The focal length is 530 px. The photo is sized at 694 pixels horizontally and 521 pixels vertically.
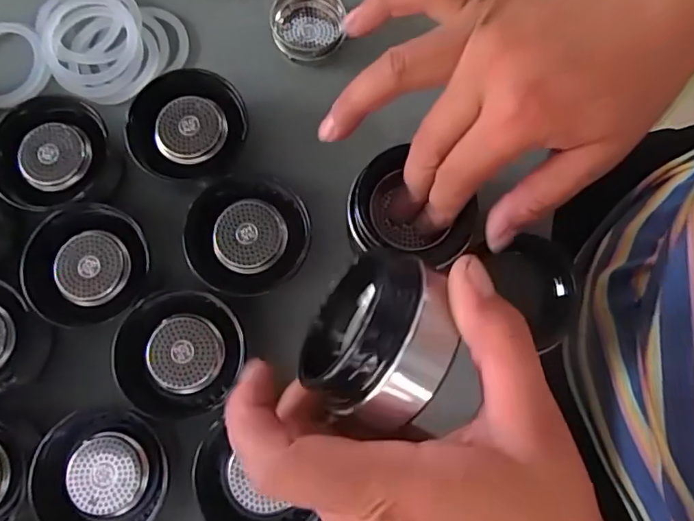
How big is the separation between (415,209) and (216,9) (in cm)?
19.3

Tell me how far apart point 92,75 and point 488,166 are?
252 mm

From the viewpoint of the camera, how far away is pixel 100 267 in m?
0.284

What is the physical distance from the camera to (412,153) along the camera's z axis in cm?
25.7

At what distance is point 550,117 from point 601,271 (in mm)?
170

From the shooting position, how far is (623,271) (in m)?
0.335

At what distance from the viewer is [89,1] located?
1.098ft

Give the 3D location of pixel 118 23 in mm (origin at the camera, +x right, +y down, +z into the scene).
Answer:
(-145, -150, 335)

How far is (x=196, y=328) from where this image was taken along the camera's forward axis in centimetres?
27.9

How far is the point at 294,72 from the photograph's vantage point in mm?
337

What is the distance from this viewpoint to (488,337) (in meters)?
0.178

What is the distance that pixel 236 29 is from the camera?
342 mm

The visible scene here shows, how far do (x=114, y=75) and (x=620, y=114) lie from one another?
0.286m

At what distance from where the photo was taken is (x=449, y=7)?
237mm

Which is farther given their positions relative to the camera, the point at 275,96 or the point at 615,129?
the point at 275,96

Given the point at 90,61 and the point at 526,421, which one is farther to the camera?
the point at 90,61

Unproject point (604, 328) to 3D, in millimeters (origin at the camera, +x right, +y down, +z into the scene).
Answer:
(160, 42, 332)

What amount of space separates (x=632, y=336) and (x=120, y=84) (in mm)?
347

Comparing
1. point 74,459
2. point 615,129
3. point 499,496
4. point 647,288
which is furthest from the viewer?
point 647,288

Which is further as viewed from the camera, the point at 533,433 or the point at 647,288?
the point at 647,288

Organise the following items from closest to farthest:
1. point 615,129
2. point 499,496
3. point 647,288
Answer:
point 499,496, point 615,129, point 647,288

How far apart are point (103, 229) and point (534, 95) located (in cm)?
22.9

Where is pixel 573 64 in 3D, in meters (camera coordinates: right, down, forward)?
(0.088, -0.077, 0.209)
